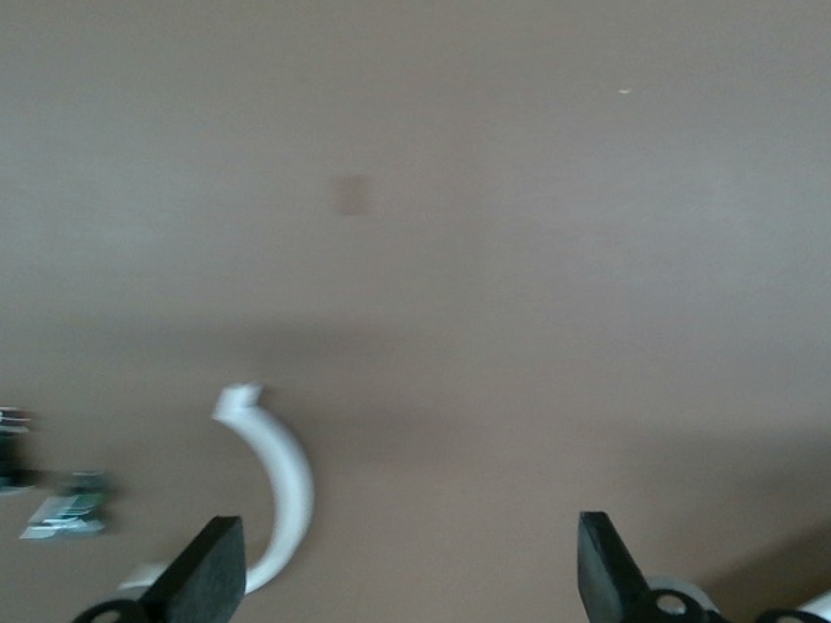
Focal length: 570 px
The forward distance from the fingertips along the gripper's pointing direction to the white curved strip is 263 millimetres.
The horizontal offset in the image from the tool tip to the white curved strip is 120 millimetres left.
